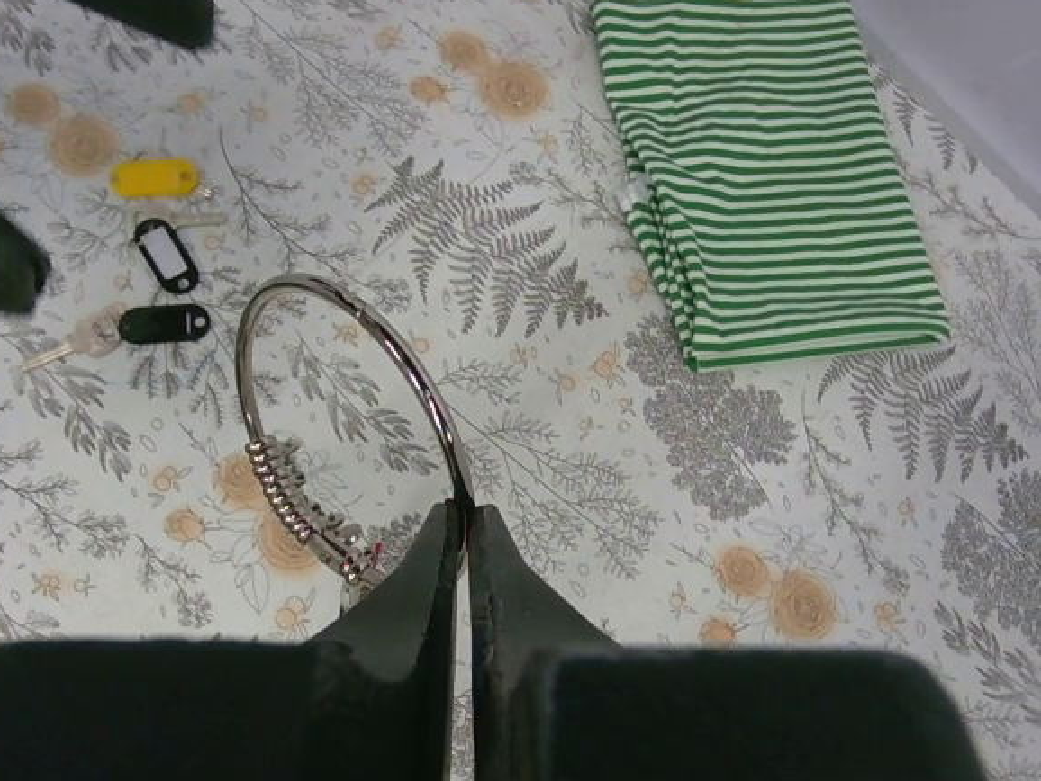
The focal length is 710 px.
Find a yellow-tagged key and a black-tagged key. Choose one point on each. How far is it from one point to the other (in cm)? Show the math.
Yellow-tagged key: pixel (146, 179), depth: about 40.4 cm
Black-tagged key: pixel (150, 324), depth: about 38.8 cm
Difference in the image plane: about 8.8 cm
Depth difference = 40.4 - 38.8 = 1.6 cm
Total distance = sqrt(difference in the image plane^2 + depth difference^2) = sqrt(8.8^2 + 1.6^2) = 8.9 cm
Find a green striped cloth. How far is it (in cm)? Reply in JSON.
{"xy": [771, 211], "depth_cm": 44.9}
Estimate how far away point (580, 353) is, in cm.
42.1
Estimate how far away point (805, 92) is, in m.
0.47
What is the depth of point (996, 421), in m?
0.45
